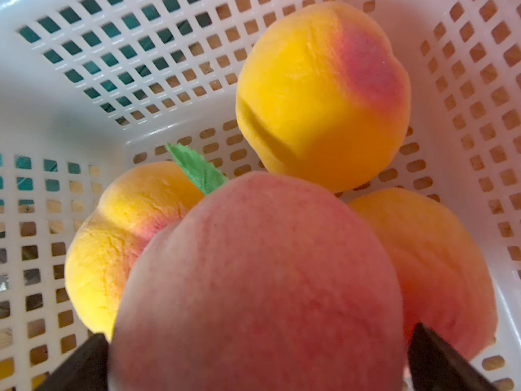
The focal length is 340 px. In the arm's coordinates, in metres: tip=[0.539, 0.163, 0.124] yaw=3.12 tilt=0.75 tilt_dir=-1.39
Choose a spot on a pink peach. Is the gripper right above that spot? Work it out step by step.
Pink peach: at (258, 280)
Going straight down, the gripper lands at: (265, 351)
Error right in the image ≈ 0.003 m
Error up in the image ≈ 0.019 m
Image right, in the arm's axes = (cos(yaw), sin(yaw)) = (cos(3.12), sin(3.12)) = (-1.000, 0.022)
Image up, in the arm's axes = (-sin(yaw), cos(yaw)) = (-0.022, -1.000)
Move = error right × image right + error up × image up = 0.003 × (-1.000, 0.022) + 0.019 × (-0.022, -1.000) = (-0.003, -0.019) m
Goal = tip + move = (0.539, 0.163) + (-0.003, -0.019) = (0.536, 0.144) m
Length of the move = √((-0.003)² + (-0.019)²) = 0.019 m
Lined up (within 0.02 m)? 0.019 < 0.02, so yes
